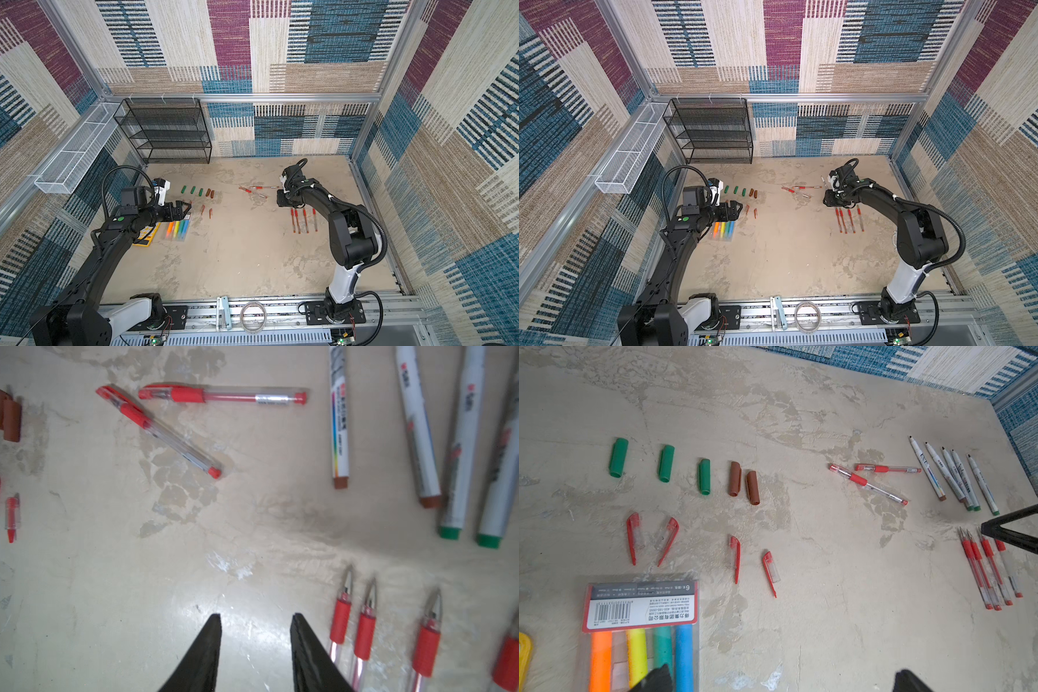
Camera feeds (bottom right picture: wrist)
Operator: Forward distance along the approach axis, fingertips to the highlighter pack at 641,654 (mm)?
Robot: 89 mm
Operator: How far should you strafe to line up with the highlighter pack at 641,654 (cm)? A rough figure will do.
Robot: Left by 12 cm
